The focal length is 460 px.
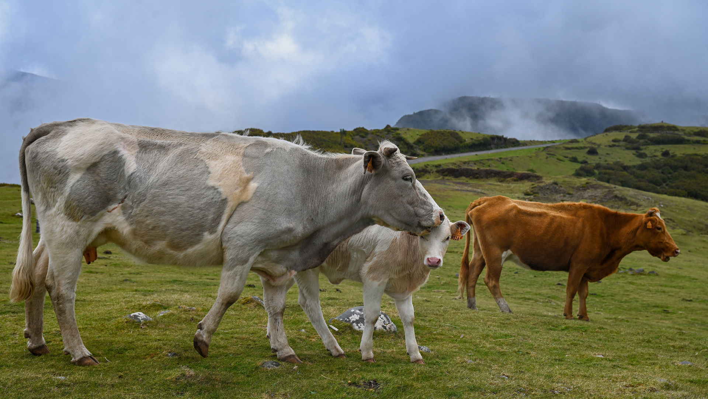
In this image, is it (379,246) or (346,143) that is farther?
(346,143)

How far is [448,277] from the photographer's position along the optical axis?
1908cm

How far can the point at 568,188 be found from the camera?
4997cm

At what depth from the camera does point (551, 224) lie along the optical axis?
44.9 ft

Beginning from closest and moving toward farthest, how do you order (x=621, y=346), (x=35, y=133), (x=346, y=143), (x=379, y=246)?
(x=35, y=133), (x=379, y=246), (x=621, y=346), (x=346, y=143)

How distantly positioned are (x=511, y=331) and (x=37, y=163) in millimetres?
8946

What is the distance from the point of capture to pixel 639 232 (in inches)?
530

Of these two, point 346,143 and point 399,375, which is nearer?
point 399,375

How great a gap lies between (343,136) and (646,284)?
186ft

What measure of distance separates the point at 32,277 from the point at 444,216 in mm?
5361

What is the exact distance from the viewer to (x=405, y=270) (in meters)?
7.09

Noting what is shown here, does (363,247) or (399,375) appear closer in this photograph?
(399,375)

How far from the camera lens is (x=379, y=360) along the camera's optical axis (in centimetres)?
673

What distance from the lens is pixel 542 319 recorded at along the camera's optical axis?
11.6 meters

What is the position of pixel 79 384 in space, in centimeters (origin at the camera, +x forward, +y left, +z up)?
(485, 288, -193)

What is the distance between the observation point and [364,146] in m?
69.1

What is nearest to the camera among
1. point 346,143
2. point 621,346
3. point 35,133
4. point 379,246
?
point 35,133

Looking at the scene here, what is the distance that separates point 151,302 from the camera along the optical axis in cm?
890

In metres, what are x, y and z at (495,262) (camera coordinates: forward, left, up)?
(13.48, -4.13, -1.84)

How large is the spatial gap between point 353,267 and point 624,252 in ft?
34.1

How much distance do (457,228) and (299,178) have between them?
2653 millimetres

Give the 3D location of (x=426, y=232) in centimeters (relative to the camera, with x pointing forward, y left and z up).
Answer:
(602, -94, -42)

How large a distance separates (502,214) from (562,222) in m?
1.82
